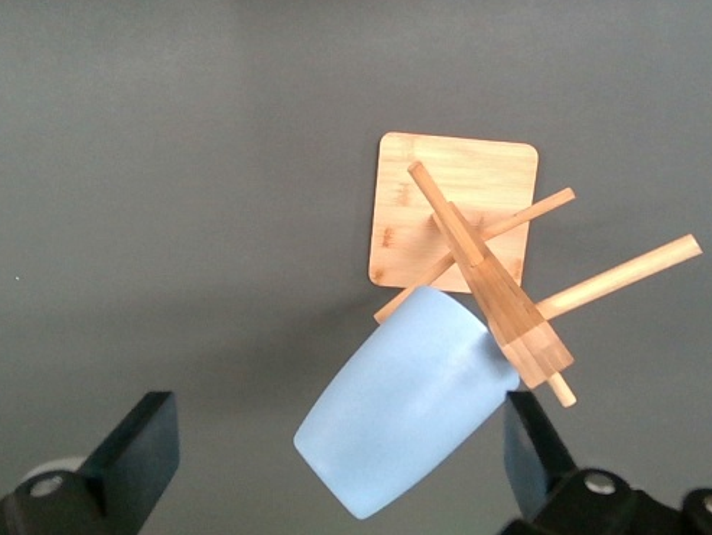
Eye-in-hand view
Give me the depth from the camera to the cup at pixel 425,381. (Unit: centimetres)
~26.7cm
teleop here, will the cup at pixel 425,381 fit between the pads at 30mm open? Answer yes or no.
no
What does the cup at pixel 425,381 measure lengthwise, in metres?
~0.107m
